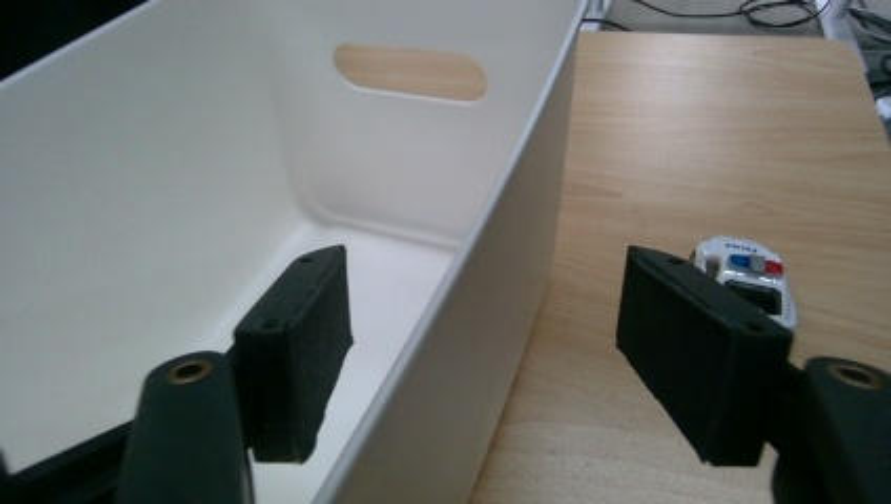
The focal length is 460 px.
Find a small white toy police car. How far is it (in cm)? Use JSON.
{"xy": [738, 261], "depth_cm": 20.3}
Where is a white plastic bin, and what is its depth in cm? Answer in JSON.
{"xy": [202, 160], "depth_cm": 23.8}
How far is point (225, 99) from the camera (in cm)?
24.1
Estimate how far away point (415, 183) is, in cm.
26.6
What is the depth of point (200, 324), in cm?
24.8
